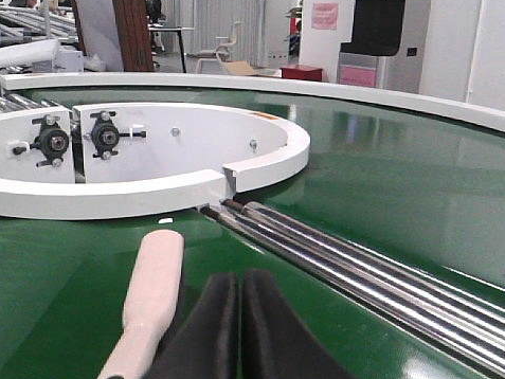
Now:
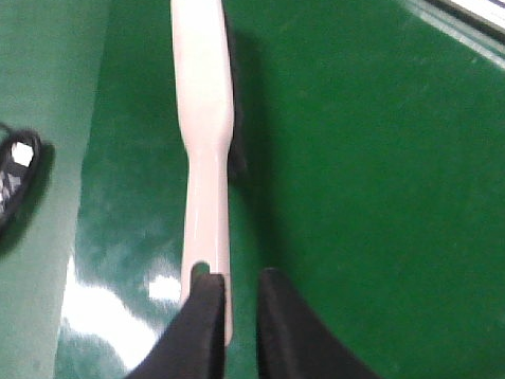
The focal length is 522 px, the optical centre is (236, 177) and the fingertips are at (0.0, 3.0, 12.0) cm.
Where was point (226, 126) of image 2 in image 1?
[167, 311]
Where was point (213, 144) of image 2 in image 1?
[152, 320]
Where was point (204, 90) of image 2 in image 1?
[155, 288]
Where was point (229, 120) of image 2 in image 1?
[171, 308]
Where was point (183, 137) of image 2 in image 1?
[124, 316]
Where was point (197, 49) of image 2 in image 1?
[156, 263]
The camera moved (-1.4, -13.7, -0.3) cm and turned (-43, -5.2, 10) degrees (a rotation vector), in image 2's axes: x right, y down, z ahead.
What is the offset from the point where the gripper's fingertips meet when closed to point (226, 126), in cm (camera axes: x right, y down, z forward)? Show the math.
Match in image 1: (167, 311)
Lens distortion: small
Corrected for the turn = (167, 311) rotated by (43, 5.2, -10) degrees = (201, -98)
Shift in y = -98 - 126 = -224 px
Pixels from centre = -98 - 177 = -275 px
Depth = (focal length * move down - pixels from centre * move ahead) / shift = (522 * (-13.7) - (-275) * (-0.3)) / (-224) = (-7151.4 - 82.5) / (-224) = -7233.9 / (-224) = 32.3 cm
Right of the camera = (x - centre x) * depth / focal length = (226 - 236) * 32.3 / 522 = -0.6 cm
Down from the camera = (y - centre y) * depth / focal length = (126 - 177) * 32.3 / 522 = -3.2 cm
Offset = (right, down, depth) - fingertips = (-0.6, -3.2, 32.3) - (0.0, 3.0, 12.0) = (-0.6, -6.2, 20.3) cm
Between the fingers? no
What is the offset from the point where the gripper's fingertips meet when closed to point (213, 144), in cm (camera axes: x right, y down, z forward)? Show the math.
Match in image 1: (152, 320)
Lens distortion: small
Corrected for the turn = (152, 320) rotated by (43, 5.2, -10) degrees = (188, -84)
Shift in y = -84 - 144 = -228 px
Pixels from centre = -84 - 177 = -261 px
Depth = (focal length * move down - pixels from centre * move ahead) / shift = (522 * (-13.7) - (-261) * (-0.3)) / (-228) = (-7151.4 - 78.3) / (-228) = -7229.7 / (-228) = 31.7 cm
Right of the camera = (x - centre x) * depth / focal length = (213 - 236) * 31.7 / 522 = -1.4 cm
Down from the camera = (y - centre y) * depth / focal length = (144 - 177) * 31.7 / 522 = -2.0 cm
Offset = (right, down, depth) - fingertips = (-1.4, -2.0, 31.7) - (0.0, 3.0, 12.0) = (-1.4, -5.0, 19.7) cm
Between the fingers? no
